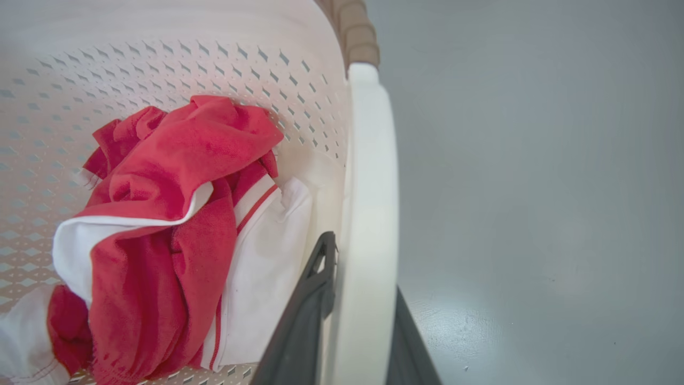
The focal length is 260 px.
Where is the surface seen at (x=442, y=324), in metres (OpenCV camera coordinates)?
(0.091, 0.119, 0.234)

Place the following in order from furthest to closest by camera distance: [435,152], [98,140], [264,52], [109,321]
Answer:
1. [435,152]
2. [98,140]
3. [264,52]
4. [109,321]

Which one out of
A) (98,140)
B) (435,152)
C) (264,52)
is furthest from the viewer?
(435,152)

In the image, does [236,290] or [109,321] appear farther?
[236,290]

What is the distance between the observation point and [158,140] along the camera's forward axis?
12.0cm

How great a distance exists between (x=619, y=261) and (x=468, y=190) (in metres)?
0.195

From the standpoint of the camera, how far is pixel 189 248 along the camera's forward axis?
0.122 metres

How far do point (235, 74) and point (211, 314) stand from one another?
13.2 centimetres

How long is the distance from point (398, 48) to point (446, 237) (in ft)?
0.873

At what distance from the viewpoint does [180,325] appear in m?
0.129

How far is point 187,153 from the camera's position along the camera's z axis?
0.386ft

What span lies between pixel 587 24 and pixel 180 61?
0.510 m

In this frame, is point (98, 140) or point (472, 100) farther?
point (472, 100)

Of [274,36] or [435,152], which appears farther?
[435,152]

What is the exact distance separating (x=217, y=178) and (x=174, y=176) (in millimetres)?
18

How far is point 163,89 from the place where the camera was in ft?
0.544

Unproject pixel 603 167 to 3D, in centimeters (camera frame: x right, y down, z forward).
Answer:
(34.2, -3.2, 32.9)

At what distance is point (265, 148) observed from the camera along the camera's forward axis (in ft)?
0.473

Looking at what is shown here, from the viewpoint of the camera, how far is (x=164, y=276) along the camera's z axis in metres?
0.123

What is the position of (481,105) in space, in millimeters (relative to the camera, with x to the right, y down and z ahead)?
(189, -117, 350)

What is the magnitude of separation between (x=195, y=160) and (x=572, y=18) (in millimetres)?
516

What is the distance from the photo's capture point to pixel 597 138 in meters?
0.335

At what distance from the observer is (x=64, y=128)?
0.178 meters
